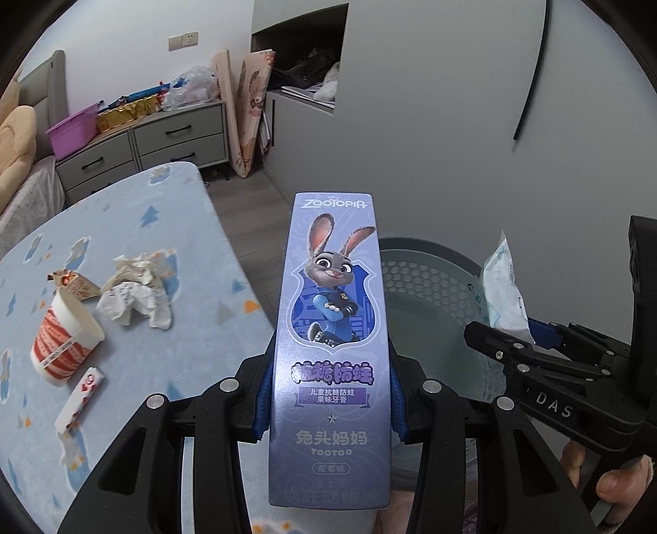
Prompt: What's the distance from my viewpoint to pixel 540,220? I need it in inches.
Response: Maybe 10.4 inches.

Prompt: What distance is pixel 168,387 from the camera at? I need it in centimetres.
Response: Estimated at 16.6 centimetres.

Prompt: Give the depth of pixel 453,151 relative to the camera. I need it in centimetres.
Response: The camera is 36.1 centimetres from pixel 453,151.

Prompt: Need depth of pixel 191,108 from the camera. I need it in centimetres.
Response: 83.4 centimetres from the camera.

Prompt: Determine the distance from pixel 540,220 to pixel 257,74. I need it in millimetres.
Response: The distance is about 1334 millimetres.

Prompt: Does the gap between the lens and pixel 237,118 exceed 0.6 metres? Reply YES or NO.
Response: YES

